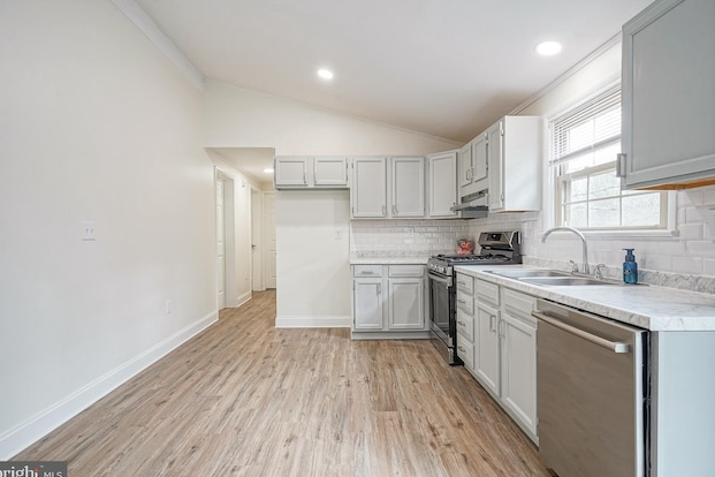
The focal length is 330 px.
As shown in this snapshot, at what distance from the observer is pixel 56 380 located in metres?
2.00

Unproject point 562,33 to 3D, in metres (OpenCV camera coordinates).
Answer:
(1.25, -1.25, 2.01)

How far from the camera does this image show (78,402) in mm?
2137

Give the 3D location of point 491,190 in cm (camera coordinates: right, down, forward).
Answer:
(119, -42, 292)

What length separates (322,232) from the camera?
13.9ft

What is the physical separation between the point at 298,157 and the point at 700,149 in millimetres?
3444

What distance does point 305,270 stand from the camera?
4.22 meters

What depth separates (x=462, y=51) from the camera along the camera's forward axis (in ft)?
7.83

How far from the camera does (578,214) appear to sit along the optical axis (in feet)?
7.90

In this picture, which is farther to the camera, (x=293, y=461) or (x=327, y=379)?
(x=327, y=379)

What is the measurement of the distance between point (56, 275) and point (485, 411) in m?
2.85

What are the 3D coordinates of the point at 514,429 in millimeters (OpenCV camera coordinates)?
(929, 1132, 1930)

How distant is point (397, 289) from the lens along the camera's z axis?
3614mm

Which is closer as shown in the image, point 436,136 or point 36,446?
point 36,446

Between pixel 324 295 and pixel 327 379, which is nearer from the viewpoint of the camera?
pixel 327 379

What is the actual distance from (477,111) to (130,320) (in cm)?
372

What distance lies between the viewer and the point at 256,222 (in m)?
6.87

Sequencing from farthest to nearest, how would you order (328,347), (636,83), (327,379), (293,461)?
1. (328,347)
2. (327,379)
3. (293,461)
4. (636,83)

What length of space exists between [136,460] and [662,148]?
282cm

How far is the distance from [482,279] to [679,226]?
1.06 meters

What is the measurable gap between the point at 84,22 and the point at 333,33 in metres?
1.74

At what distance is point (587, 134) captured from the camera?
2.29 meters

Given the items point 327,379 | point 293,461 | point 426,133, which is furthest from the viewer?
point 426,133
